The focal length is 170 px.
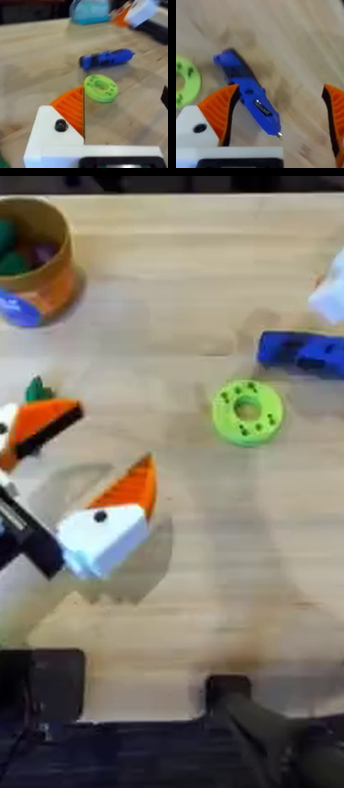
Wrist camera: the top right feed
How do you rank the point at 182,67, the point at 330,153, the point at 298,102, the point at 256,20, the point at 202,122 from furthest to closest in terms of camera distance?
the point at 330,153
the point at 298,102
the point at 256,20
the point at 182,67
the point at 202,122

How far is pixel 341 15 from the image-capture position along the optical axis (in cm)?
46.9

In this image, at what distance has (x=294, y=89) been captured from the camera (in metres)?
0.45

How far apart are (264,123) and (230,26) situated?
220mm

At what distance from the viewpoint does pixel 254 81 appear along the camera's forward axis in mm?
355

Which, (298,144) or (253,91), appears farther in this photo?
(298,144)

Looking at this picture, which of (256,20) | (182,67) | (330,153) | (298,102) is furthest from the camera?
(330,153)

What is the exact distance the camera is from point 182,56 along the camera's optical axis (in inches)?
13.62

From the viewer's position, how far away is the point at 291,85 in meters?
0.44

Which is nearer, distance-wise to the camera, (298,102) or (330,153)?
(298,102)

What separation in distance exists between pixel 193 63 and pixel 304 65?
0.876ft

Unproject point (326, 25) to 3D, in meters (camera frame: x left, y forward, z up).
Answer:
(-0.184, 0.455, 0.164)

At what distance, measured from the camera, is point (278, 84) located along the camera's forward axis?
0.43 metres

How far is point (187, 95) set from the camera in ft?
1.11

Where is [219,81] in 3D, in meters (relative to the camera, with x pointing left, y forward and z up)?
(0.086, 0.377, 0.005)

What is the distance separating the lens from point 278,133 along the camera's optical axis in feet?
1.38

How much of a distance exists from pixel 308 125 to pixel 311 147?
6.8cm

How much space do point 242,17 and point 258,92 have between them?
166mm

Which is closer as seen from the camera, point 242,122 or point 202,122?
point 202,122

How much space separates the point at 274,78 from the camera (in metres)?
0.42

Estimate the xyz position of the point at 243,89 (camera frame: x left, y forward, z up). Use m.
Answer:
(0.032, 0.354, -0.012)

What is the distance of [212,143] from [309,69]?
0.38m

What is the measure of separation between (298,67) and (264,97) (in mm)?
142
